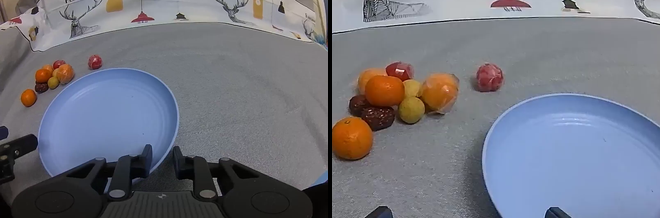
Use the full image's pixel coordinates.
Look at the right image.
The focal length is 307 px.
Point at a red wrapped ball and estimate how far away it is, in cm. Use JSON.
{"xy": [490, 77], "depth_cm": 34.8}
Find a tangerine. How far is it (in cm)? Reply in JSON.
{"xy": [385, 90], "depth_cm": 29.4}
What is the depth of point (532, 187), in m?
0.25
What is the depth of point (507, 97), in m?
0.36
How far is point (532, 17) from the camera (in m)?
0.53
